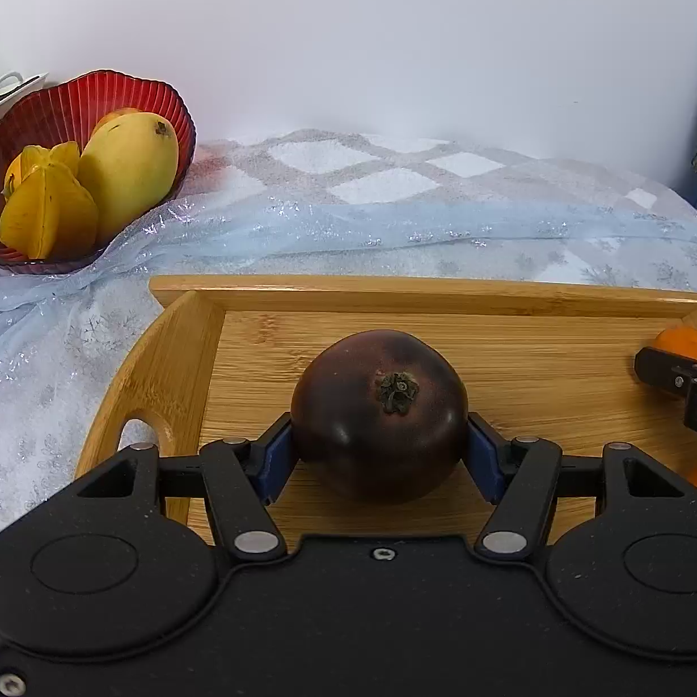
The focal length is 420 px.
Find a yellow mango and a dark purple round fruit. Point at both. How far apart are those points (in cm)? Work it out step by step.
Yellow mango: pixel (130, 170), depth: about 23.6 cm
Dark purple round fruit: pixel (380, 414), depth: about 12.5 cm
Gap across the image: about 21.2 cm
Depth gap = 23.6 - 12.5 = 11.1 cm
Straight-line distance = sqrt(gap across the image^2 + depth gap^2) = sqrt(21.2^2 + 11.1^2) = 23.9 cm
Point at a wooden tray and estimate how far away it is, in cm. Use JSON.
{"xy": [442, 300], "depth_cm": 22.6}
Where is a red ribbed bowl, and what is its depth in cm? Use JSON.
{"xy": [102, 82], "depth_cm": 29.1}
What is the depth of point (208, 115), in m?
0.45
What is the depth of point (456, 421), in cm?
13.1
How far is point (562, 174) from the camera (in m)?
0.46
